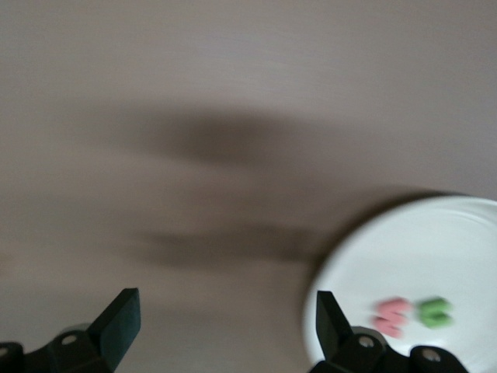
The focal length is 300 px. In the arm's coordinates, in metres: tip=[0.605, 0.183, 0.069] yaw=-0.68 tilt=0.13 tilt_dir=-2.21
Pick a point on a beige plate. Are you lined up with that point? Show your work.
Beige plate: pixel (466, 242)
Spot straight below the gripper: (235, 240)
Gap right in the picture: about 0.182 m
Gap up in the picture: about -0.004 m
Picture right, in the arm's axes = (cos(yaw), sin(yaw)) = (cos(-0.68), sin(-0.68)) = (0.778, -0.629)
Picture up, in the arm's axes = (-sin(yaw), cos(yaw)) = (0.629, 0.778)
Move = gap right * picture right + gap up * picture up = 0.182 * (0.778, -0.629) + (-0.004) * (0.629, 0.778) = (0.139, -0.118) m
Goal = tip + move = (0.605, 0.183) + (0.139, -0.118) = (0.744, 0.065) m
Distance to move = sqrt(0.139^2 + (-0.118)^2) = 0.182 m
Lined up (within 0.02 m)? 0.182 >= 0.02, so no
